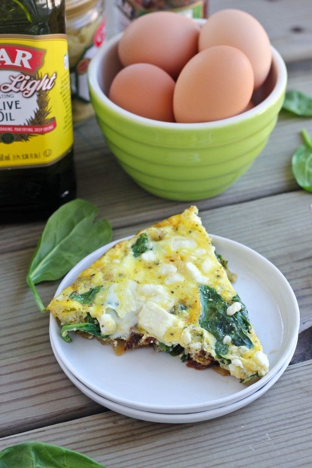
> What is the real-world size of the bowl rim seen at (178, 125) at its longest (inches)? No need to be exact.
5 in
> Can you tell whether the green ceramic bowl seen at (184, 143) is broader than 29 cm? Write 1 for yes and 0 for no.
0
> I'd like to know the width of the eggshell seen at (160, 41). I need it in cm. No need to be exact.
4 cm
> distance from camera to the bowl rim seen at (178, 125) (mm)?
587 mm
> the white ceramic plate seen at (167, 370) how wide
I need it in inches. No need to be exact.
5 in
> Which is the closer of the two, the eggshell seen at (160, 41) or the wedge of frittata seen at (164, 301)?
The wedge of frittata
